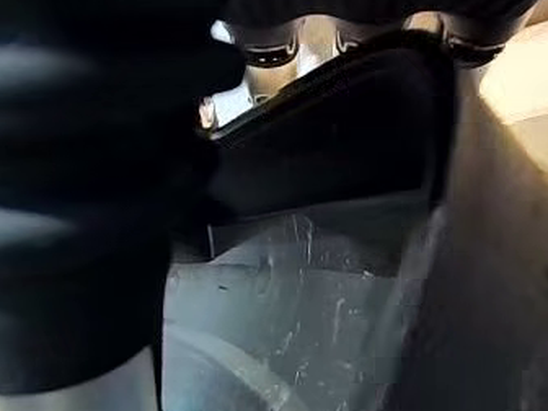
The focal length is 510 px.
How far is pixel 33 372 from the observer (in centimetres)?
6.9

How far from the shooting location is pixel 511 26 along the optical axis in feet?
0.325

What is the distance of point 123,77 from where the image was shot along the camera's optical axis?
0.179ft

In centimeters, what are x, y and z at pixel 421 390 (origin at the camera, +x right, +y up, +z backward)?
(2.5, -3.2, -8.4)

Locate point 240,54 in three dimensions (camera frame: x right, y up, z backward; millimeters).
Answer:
(-4, 18, -66)

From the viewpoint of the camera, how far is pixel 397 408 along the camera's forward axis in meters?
0.079

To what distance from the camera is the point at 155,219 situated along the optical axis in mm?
64

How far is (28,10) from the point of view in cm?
4.9

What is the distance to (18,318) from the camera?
6.4cm

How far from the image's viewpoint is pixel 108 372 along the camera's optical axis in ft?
0.242

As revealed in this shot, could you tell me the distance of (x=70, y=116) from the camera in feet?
0.175

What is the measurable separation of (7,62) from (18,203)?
0.047 ft

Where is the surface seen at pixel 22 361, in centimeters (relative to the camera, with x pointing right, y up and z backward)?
(-3.2, -2.0, -6.8)
